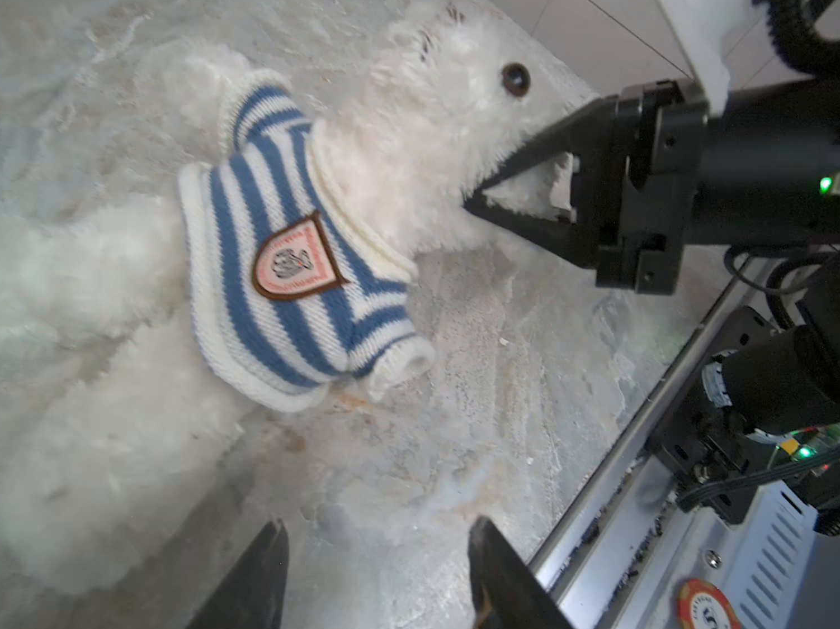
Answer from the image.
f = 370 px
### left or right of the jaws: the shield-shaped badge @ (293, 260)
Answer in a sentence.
The shield-shaped badge @ (293, 260) lies to the gripper's left.

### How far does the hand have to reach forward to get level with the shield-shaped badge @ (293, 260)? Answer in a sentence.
Projected onto the approach axis, the distance from the fingertips to the shield-shaped badge @ (293, 260) comes to 9.3 cm.

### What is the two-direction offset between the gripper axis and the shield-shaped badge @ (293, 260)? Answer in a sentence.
The sideways and vertical offset from the gripper's axis to the shield-shaped badge @ (293, 260) is 3.3 cm left and 3.8 cm up.

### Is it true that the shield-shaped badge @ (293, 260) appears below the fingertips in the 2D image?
No.

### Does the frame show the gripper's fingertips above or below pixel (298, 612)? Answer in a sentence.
The gripper's fingertips appear above pixel (298, 612) in the frame.

